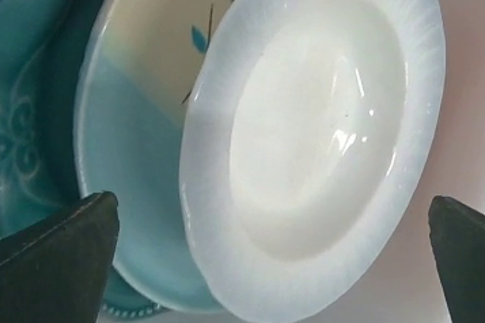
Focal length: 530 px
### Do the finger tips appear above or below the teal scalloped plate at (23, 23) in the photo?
below

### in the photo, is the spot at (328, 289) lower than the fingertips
yes

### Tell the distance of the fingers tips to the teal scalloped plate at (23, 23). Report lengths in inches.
~4 inches

